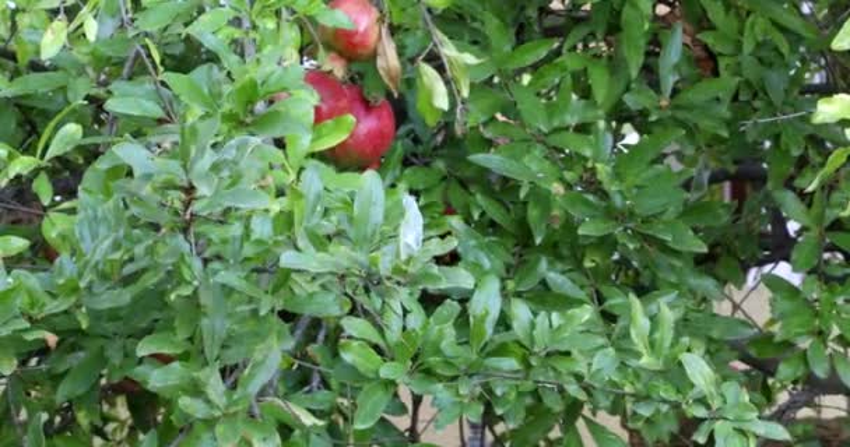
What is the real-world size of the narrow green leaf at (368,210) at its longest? 0.06 metres.
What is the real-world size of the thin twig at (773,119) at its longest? 0.08 metres.
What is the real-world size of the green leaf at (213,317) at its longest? 0.06 metres.
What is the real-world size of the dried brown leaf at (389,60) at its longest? 0.06 metres.
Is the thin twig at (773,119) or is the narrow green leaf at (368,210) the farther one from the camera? The thin twig.
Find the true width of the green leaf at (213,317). 0.02 metres.
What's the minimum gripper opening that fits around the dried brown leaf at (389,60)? 0.02 metres.
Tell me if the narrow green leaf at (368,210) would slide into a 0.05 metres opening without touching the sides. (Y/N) Y.
